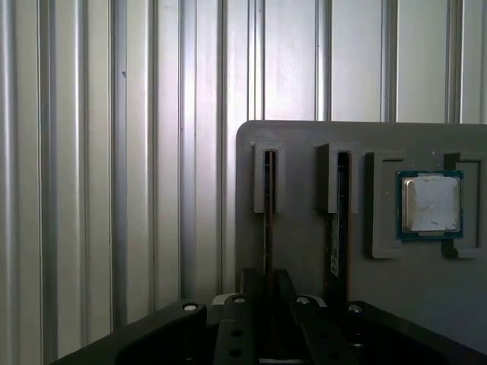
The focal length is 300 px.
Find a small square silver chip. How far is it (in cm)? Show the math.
Pixel: (430, 204)
Edge pixels: (431, 173), (431, 234)
Apparent size = 234 - 173 = 61 px
Physical size ≈ 3.3 cm
Distance from the camera = focal length × physical size / apparent size = 300 × 3.3 / 61 = 16.2 cm
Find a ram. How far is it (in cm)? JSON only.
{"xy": [268, 220], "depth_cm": 15.1}
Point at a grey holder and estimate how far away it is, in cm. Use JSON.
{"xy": [305, 228], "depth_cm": 16.7}
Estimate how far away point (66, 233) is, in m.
0.172
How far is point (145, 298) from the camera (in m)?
0.174
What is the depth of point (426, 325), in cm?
17.2
